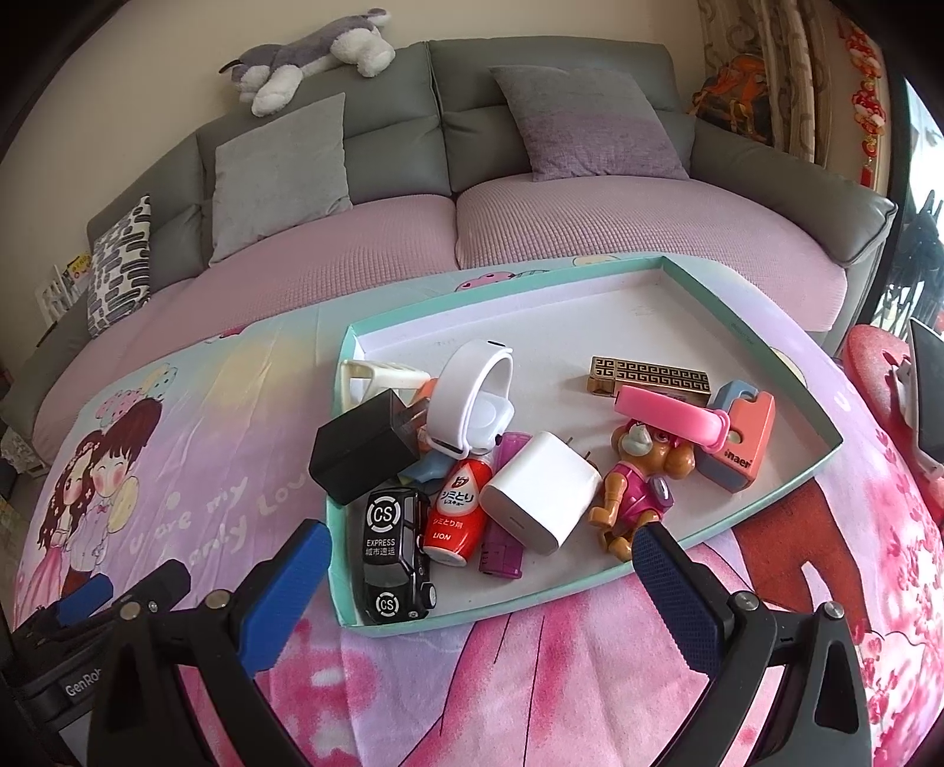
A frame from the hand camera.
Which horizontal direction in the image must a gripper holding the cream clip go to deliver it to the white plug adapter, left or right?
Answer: Right.
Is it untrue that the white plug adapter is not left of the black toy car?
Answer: No.
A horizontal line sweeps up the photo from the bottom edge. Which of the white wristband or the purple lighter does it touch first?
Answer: The purple lighter.
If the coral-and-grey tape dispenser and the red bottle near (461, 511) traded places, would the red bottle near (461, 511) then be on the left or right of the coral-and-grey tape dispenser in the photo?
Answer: Right.
